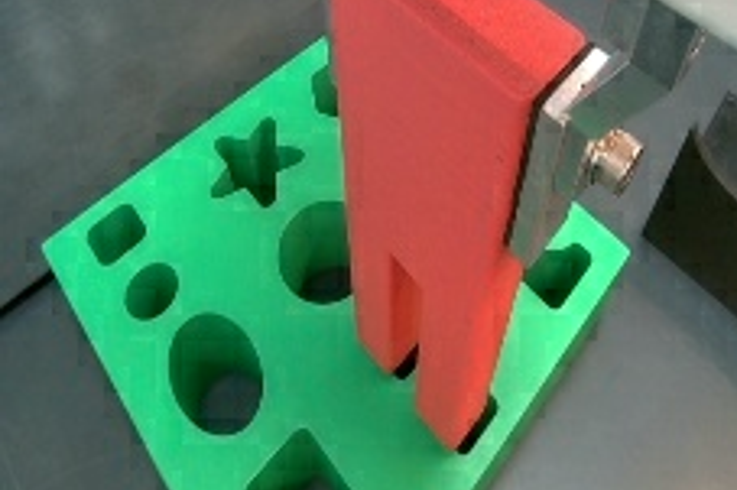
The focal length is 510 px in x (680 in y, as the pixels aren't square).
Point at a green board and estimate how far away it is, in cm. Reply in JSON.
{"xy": [222, 261], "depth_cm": 27.2}
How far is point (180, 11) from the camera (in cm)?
35.6
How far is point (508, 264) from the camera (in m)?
0.15
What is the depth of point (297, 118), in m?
0.33
